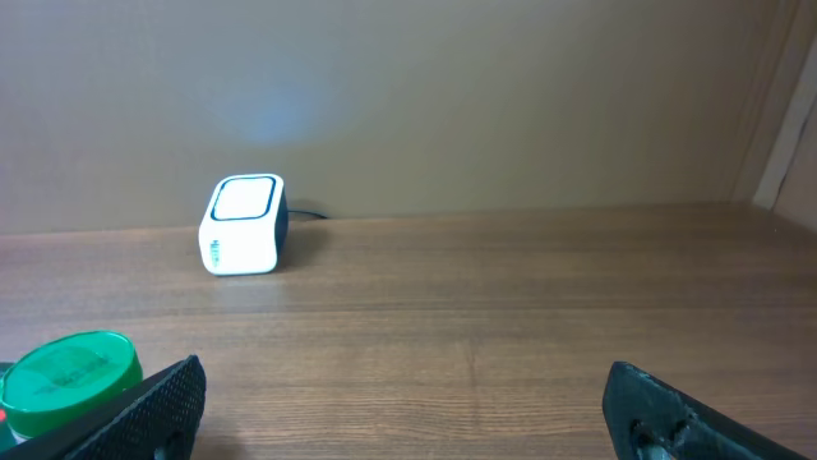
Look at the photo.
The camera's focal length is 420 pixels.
(1) How far must the jaws travel forward to reach the level of the green container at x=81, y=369?
Solution: 11.5 cm
(2) left/right distance from the fingertips to the green container
Solution: left by 19.4 cm
